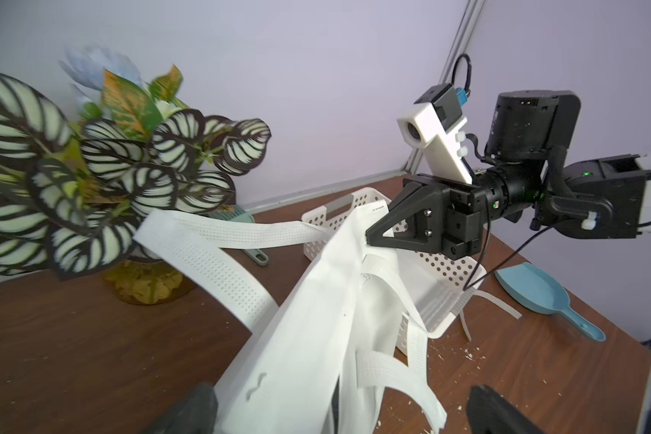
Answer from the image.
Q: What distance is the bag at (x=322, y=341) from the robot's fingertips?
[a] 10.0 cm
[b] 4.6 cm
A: b
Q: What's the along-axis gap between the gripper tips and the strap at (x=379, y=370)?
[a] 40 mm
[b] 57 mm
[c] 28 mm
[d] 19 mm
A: b
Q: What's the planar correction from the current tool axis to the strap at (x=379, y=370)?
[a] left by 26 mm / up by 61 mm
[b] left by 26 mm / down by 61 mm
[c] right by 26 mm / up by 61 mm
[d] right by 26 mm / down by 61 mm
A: d
